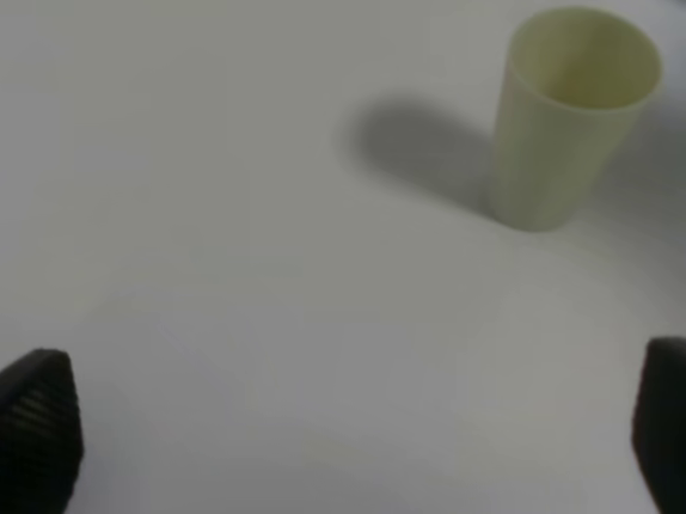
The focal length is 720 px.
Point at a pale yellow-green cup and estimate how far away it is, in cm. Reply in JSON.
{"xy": [583, 71], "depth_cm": 34.6}
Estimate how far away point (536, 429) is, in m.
0.33
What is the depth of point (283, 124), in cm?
42.8
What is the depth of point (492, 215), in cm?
39.3
